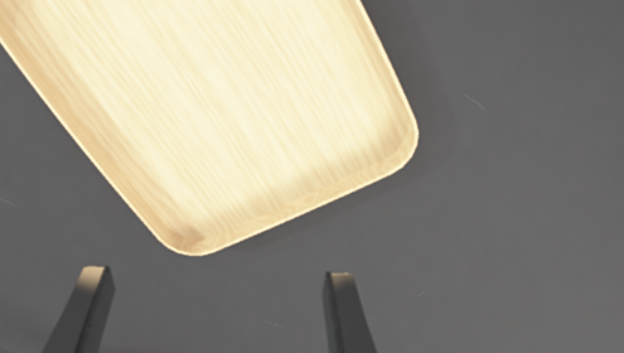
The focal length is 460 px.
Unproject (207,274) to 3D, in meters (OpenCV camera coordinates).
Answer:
(-0.097, 0.093, 0.423)

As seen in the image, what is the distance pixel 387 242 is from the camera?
416 millimetres

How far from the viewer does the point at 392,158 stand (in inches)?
14.09

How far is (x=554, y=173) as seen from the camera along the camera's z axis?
390 millimetres

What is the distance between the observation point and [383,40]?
31.6cm

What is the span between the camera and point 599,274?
1.560 ft

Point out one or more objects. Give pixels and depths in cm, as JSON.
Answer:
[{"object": "tray", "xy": [202, 51], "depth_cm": 30.6}]

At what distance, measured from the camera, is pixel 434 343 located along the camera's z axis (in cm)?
50.9

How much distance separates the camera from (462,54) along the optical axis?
12.80 inches

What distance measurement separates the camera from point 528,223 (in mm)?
420
